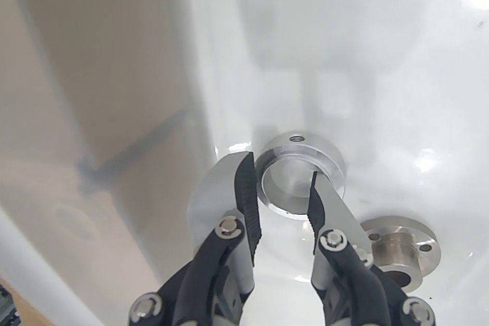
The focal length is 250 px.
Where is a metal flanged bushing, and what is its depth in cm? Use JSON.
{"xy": [404, 248], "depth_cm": 13.4}
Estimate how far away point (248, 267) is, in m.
0.087
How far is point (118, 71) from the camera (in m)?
0.081
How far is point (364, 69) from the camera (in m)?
0.103
